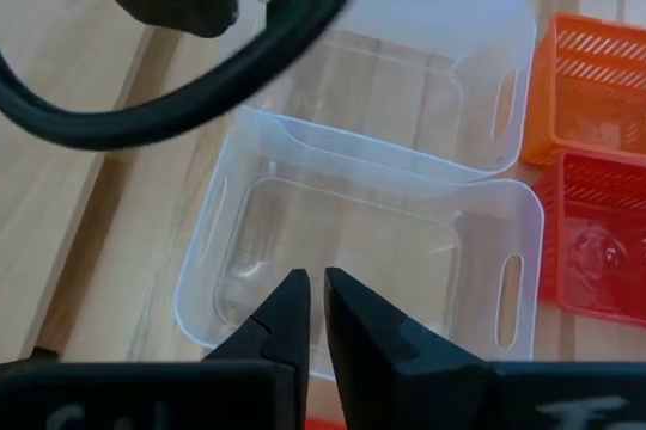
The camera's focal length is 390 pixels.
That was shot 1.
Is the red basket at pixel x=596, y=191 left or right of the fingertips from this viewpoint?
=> right
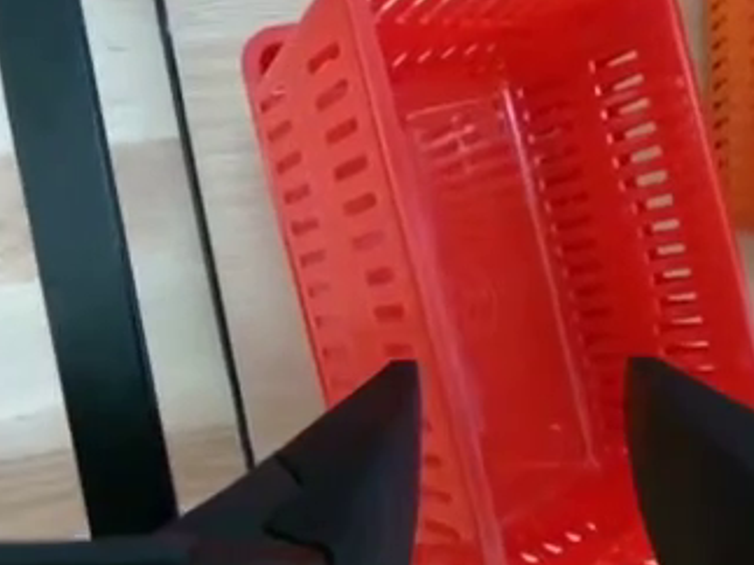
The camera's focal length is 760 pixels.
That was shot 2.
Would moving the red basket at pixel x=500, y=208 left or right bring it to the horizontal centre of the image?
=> left
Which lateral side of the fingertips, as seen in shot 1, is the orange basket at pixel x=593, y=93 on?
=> right
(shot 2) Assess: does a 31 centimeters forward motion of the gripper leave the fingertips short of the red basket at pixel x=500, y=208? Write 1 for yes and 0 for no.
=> 0
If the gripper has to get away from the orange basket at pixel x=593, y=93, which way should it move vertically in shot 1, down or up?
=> down
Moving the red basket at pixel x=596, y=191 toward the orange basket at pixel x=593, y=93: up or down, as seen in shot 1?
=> up
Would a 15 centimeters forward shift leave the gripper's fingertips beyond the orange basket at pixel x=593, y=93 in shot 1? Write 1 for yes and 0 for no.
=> 0
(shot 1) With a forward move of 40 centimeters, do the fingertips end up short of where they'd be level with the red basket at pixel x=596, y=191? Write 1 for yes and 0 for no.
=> 0
